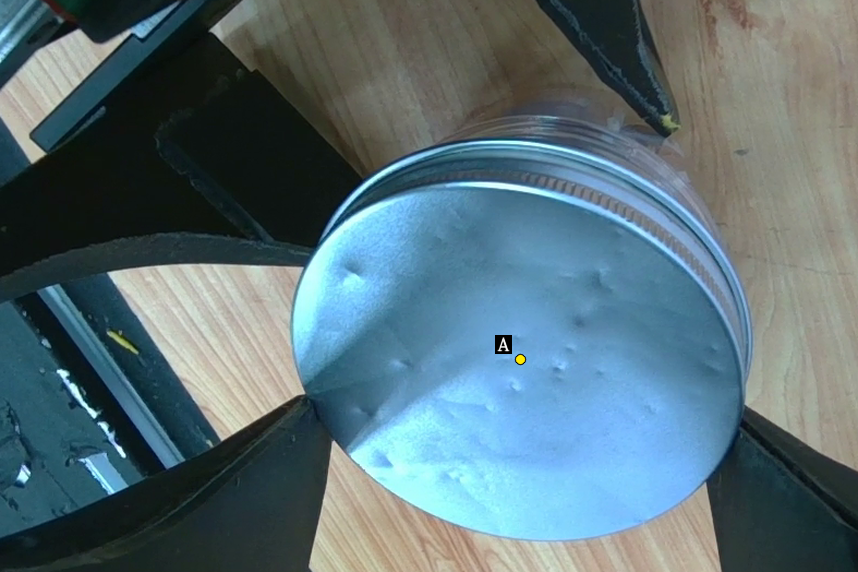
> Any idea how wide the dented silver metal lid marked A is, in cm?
8.2
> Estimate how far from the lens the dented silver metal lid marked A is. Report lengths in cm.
12.1
